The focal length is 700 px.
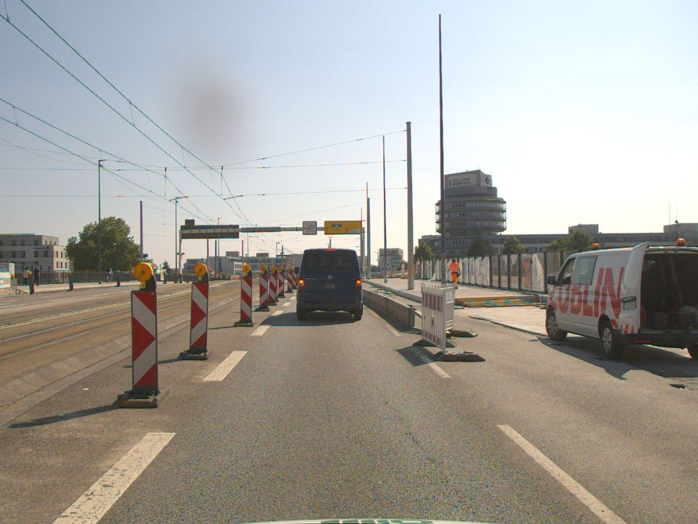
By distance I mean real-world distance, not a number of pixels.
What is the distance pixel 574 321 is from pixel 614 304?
219 cm

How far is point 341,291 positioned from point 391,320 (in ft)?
6.60

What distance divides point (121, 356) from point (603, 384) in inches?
293

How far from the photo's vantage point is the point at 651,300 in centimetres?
1419

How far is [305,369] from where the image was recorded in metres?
10.5

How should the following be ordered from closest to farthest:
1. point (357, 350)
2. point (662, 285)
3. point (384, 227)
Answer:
point (357, 350)
point (662, 285)
point (384, 227)

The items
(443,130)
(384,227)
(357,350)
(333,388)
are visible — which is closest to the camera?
(333,388)

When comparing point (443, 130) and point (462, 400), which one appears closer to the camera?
point (462, 400)

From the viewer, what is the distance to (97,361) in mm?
10709

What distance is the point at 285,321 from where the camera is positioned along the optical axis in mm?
19535

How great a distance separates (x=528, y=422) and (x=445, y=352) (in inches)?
187

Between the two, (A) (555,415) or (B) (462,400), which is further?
(B) (462,400)

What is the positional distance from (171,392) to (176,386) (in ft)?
0.28

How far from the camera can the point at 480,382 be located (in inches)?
370

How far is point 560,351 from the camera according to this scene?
514 inches

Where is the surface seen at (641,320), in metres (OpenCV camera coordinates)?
(5.30, 1.01, 12.82)

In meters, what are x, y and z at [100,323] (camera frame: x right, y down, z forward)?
(-5.88, 1.39, 16.62)

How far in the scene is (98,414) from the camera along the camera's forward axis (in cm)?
721

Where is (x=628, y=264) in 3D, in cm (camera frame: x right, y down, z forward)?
(486, 4, 1232)

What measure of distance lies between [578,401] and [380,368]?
3.31m

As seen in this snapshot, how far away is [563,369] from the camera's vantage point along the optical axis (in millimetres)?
10838

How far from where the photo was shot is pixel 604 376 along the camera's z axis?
10.1 metres
